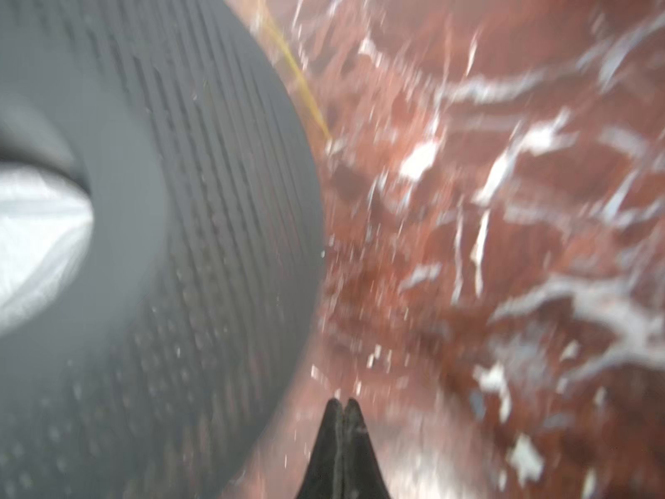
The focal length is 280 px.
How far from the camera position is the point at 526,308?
104mm

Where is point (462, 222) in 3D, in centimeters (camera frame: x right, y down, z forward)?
(5.9, -1.1, 12.6)

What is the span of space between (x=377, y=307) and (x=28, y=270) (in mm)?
602

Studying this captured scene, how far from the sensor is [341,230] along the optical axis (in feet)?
0.563

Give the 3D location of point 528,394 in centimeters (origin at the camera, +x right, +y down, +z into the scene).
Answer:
(7.0, 4.8, 9.8)

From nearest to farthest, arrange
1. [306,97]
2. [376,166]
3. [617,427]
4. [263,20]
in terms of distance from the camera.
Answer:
[617,427] < [376,166] < [306,97] < [263,20]

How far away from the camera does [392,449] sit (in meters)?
0.125

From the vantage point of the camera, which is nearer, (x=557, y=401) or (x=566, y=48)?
(x=557, y=401)

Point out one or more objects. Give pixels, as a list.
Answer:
- outer flange (209, 216)

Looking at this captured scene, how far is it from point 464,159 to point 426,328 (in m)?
0.076

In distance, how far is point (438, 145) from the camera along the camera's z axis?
14.2 cm

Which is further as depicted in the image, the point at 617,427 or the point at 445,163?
the point at 445,163

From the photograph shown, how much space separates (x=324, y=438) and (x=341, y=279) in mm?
95

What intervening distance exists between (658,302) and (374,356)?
103mm

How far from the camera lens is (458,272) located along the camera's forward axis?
122mm

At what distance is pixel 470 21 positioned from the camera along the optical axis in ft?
0.474

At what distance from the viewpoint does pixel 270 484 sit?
0.543 ft

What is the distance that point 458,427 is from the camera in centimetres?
11.0
